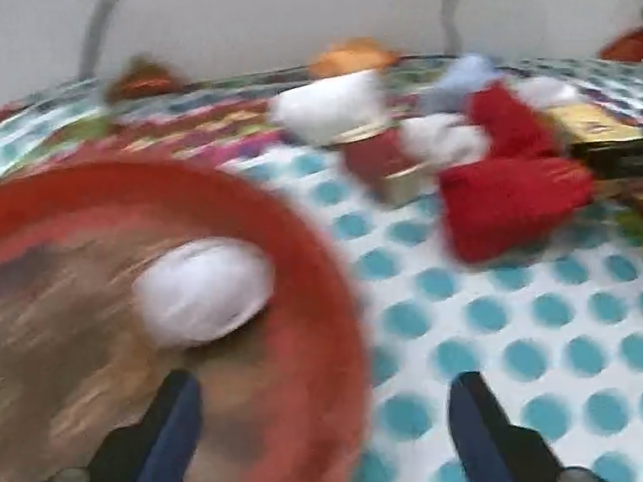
1. From this photo, how wide is the red sock at [502, 204]?
(1) 23 millimetres
(2) 107 millimetres
(3) 50 millimetres
(4) 228 millimetres
3
2. Let me know the depth of the red sock at [502, 204].
(1) 473 millimetres
(2) 155 millimetres
(3) 271 millimetres
(4) 827 millimetres
3
3. From where this photo was taken, how far away is the red tray at [311, 401]?
(1) 1064 millimetres
(2) 493 millimetres
(3) 2297 millimetres
(4) 228 millimetres
4
4. Let me check the distance from the red sock at [502, 204] to the red tray at [311, 401].
(1) 535 millimetres
(2) 145 millimetres
(3) 279 millimetres
(4) 76 millimetres
2
